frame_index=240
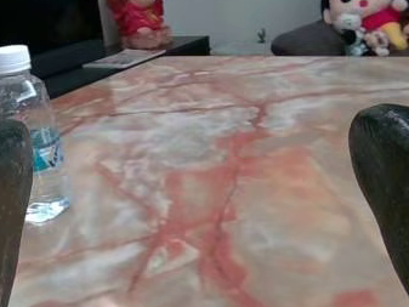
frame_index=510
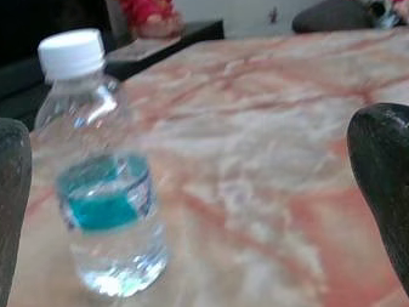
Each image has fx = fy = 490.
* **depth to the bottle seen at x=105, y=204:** 24cm
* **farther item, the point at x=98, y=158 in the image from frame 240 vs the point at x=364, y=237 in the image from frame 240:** the point at x=98, y=158 in the image from frame 240
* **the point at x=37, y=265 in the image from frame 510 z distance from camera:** 31cm
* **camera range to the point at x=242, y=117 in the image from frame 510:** 50cm
